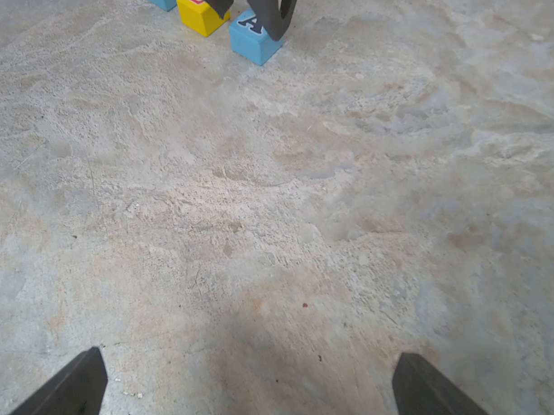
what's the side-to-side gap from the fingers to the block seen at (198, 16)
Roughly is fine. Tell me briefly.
Close to 4 cm left.
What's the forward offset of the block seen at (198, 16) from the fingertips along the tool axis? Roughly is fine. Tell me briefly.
Around 20 cm forward.
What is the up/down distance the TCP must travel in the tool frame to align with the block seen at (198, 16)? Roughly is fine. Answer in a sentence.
The block seen at (198, 16) is 10 cm up.
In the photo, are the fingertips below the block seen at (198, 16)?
Yes.
